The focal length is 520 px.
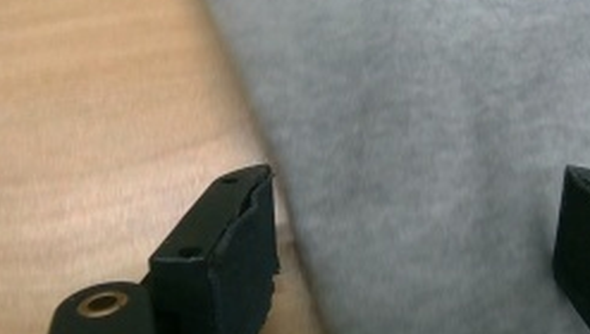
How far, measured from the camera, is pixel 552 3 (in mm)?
121

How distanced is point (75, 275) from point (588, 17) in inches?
5.14

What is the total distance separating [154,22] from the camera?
13.7cm

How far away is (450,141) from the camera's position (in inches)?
3.90

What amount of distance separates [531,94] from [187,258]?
79 millimetres

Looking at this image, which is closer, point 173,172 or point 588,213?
point 588,213

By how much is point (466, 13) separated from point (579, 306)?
70mm

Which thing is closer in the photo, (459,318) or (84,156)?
(459,318)

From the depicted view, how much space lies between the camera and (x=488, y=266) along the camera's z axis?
9.0cm

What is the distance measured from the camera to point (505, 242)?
0.092m

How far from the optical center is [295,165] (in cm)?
10.0

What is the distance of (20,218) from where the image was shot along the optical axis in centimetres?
11.8

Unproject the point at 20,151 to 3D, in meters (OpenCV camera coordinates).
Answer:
(-0.060, -0.003, 0.124)

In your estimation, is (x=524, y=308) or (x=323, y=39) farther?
(x=323, y=39)

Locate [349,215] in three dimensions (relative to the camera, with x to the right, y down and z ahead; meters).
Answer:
(0.010, 0.009, 0.096)

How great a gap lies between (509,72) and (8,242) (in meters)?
0.112

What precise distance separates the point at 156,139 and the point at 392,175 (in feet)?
0.187

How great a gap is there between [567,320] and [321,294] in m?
0.044

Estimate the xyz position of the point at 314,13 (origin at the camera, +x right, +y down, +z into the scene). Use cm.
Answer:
(0.5, -3.5, 11.9)

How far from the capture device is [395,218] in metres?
0.095

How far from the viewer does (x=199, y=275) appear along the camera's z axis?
68 mm
